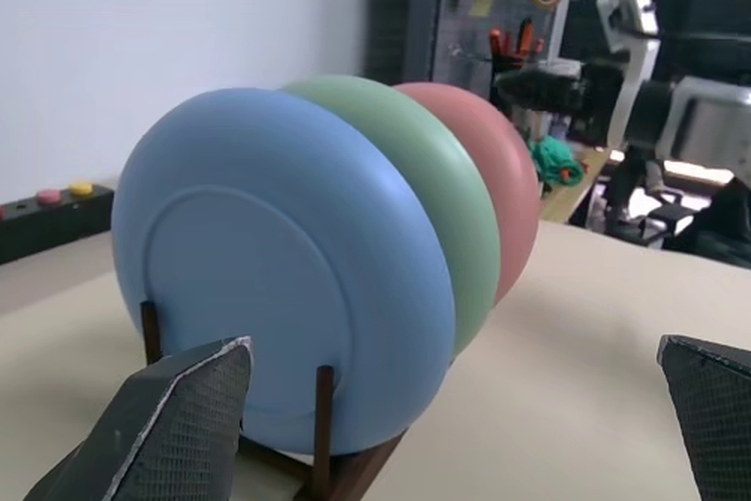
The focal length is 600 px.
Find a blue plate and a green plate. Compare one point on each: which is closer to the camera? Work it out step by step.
Blue plate: pixel (267, 227), depth ≈ 24.3 cm
Green plate: pixel (412, 138), depth ≈ 28.2 cm
Comparison: 24.3 < 28.2
Closer: blue plate
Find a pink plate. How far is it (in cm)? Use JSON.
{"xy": [486, 134], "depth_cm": 35.7}
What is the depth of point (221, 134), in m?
0.24
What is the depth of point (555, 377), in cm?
42.3
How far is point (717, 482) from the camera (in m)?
0.08
